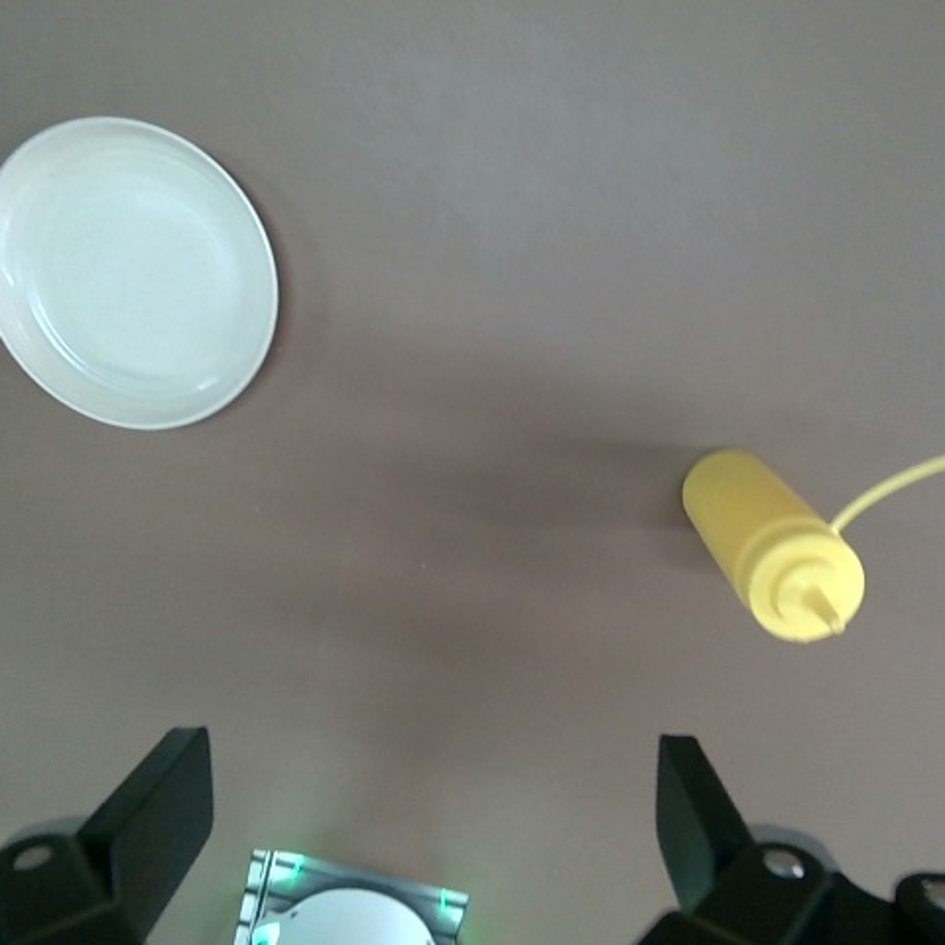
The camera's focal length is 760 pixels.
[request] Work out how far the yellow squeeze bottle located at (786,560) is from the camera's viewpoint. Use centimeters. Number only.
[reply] 38.9
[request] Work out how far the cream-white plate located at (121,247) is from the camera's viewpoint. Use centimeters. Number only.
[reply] 51.2
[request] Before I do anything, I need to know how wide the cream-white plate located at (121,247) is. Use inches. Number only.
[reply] 8.1
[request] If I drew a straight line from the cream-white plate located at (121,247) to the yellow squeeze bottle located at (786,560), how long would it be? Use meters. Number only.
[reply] 0.465
